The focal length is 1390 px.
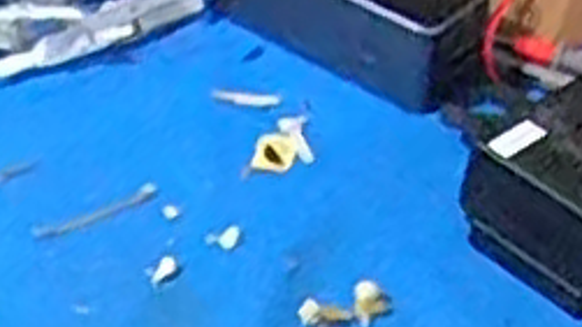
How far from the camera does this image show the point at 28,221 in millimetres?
557

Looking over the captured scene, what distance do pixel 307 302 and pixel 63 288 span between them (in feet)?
0.299

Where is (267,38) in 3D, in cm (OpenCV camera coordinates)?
(-1.1, -6.0, 66.6)

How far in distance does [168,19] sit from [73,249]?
0.154 meters

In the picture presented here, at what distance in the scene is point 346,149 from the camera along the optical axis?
602mm

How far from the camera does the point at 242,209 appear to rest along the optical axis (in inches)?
22.40

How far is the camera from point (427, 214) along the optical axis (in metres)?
0.561

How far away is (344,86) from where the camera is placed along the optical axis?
0.636 m

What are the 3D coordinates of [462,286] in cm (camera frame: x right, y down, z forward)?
(6.8, 4.9, 54.4)

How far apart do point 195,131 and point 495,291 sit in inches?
6.00

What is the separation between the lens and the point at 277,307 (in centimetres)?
53.0

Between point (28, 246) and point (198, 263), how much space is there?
0.214 ft

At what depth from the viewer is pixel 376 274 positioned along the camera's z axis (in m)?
0.541

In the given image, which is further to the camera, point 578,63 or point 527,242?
point 578,63

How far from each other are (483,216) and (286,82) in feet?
0.430

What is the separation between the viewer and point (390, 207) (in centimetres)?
56.7

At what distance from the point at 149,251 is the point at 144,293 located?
0.076 ft

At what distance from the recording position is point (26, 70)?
0.632 m

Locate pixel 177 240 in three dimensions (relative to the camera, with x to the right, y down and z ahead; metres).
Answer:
(-0.044, 0.030, 0.553)

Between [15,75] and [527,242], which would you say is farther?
[15,75]
